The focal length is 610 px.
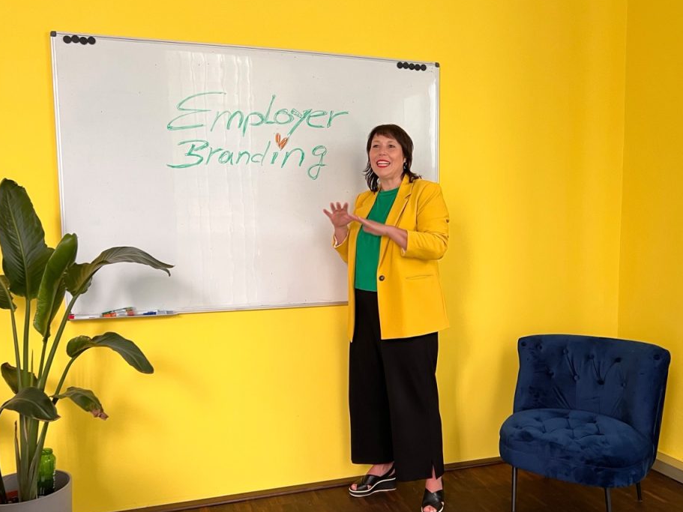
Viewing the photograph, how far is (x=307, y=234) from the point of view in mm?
2649

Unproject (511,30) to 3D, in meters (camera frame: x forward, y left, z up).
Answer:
(2.88, -0.80, 1.06)

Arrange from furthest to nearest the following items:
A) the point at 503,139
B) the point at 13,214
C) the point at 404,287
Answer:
the point at 503,139
the point at 404,287
the point at 13,214

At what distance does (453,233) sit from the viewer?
2861 millimetres

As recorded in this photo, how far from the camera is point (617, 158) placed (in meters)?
3.08

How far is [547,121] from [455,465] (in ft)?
5.62

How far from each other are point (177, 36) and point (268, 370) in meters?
1.41

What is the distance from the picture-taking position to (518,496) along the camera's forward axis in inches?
102

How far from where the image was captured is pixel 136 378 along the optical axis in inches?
97.4

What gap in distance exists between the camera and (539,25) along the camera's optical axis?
115 inches

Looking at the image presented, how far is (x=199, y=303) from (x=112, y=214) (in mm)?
486

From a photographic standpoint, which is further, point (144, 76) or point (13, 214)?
point (144, 76)

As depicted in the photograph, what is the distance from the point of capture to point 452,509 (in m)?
2.49

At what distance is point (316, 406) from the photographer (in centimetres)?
270

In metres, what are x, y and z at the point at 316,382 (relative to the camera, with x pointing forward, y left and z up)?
(2.70, 0.11, -0.56)

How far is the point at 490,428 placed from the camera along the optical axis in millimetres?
2969

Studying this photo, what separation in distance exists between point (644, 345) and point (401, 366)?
1.00 metres

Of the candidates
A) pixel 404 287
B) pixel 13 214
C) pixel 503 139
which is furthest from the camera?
pixel 503 139

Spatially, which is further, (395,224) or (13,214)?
(395,224)

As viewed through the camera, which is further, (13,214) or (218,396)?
(218,396)

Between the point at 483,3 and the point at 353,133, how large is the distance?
2.88ft

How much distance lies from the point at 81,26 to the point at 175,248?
0.90m

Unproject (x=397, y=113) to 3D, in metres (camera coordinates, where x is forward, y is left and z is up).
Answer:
(2.75, -0.25, 0.64)
